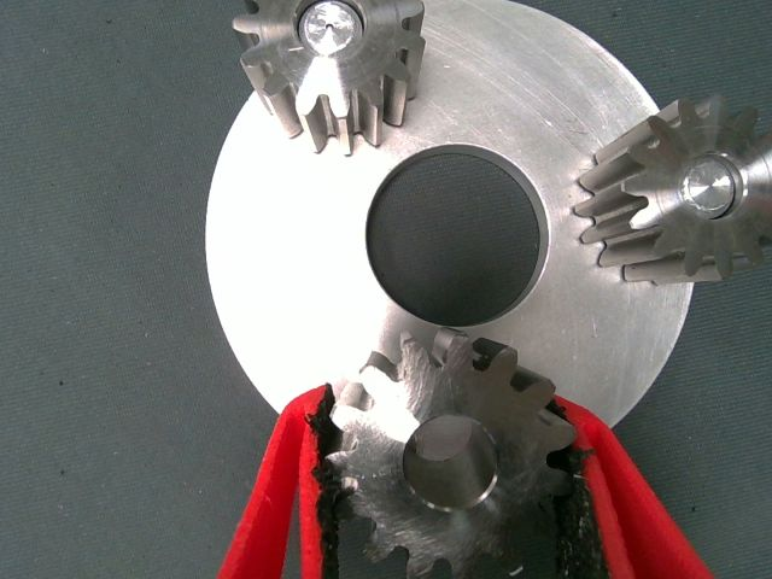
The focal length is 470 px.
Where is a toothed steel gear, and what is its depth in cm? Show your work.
Position in the image: (679, 208)
Edges: (673, 103), (673, 281)
Apparent span = 281 - 103 = 178 px
Physical span ≈ 4.1 cm
Depth = focal length × physical span / apparent span = 470 × 4.1 / 178 = 10.8 cm
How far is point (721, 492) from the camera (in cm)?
13.6
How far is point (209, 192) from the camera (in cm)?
12.9
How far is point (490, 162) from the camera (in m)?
0.14
